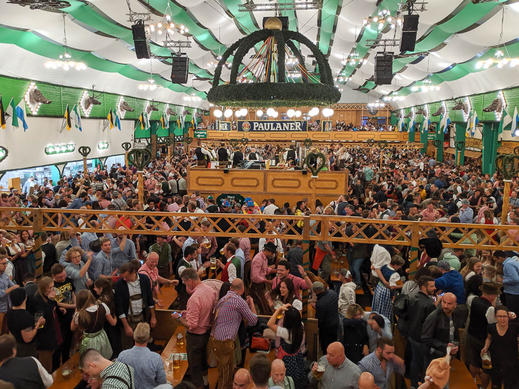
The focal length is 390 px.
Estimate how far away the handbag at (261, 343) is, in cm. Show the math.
Edge pixels: (250, 344), (270, 344)
Actual span ≈ 24.7 cm
Span in the image = 270 - 250 = 20 px
Distance = focal length · actual span / span in the image = 390 · 24.7 / 20 = 481.6 cm
